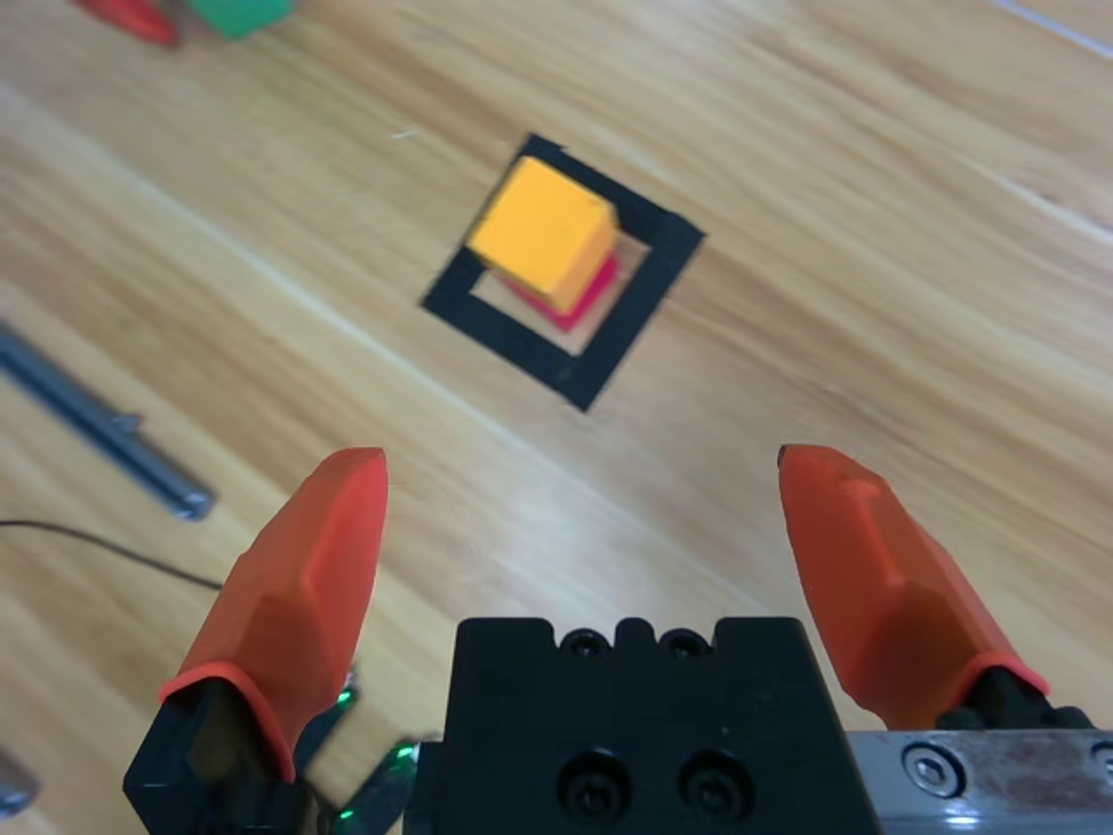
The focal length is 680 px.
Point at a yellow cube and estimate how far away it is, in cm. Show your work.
Position in the image: (546, 233)
Edges: (495, 199), (599, 268)
Apparent size = √((599 - 495)² + (268 - 199)²) = 125 px
Actual size ≈ 4.9 cm
Depth = focal length × actual size / apparent size = 680 × 4.9 / 125 = 26.7 cm
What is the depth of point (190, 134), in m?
0.371
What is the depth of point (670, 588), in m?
0.314
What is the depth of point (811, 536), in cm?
13.0
